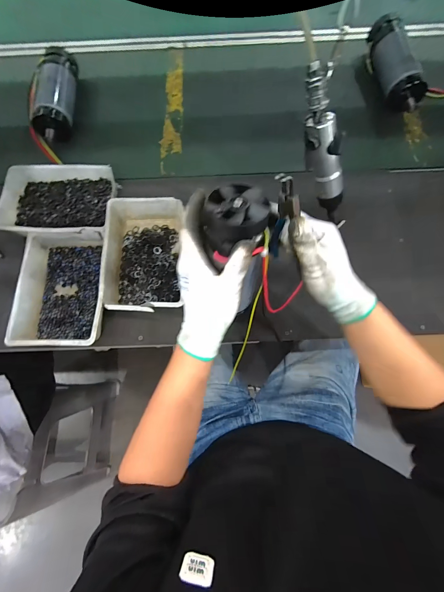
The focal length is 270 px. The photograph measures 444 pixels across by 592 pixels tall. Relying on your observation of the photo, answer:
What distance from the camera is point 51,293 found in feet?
1.638

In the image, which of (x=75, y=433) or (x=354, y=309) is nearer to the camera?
(x=354, y=309)

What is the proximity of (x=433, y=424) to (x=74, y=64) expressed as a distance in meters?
0.999

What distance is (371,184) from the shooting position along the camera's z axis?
23.36 inches

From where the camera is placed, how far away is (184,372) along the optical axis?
0.346 metres

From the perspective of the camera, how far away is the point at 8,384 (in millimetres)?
595

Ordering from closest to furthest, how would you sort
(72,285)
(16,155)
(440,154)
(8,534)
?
(72,285) < (16,155) < (440,154) < (8,534)

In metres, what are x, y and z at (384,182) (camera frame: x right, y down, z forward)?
(0.342, -0.241, 0.577)

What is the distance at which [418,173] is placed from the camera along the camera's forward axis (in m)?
0.526

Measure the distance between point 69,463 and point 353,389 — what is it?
1.126 m

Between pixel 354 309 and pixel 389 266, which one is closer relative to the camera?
pixel 354 309

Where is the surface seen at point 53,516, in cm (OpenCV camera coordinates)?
(-67.5, 88.3, 108.1)

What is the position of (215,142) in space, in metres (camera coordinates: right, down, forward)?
(-0.017, -0.385, 0.683)

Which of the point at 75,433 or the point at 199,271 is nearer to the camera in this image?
the point at 199,271

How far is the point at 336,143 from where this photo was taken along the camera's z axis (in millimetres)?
368

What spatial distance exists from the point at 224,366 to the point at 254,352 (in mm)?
466

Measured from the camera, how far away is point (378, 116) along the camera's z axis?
0.643 m

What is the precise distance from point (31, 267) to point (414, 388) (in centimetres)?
61.7

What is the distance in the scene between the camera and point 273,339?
1.544 feet

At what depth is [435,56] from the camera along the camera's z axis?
0.759 m

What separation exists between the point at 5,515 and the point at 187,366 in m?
0.709

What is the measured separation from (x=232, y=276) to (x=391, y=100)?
0.650 m

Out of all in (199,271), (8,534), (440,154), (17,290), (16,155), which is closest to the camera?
(199,271)
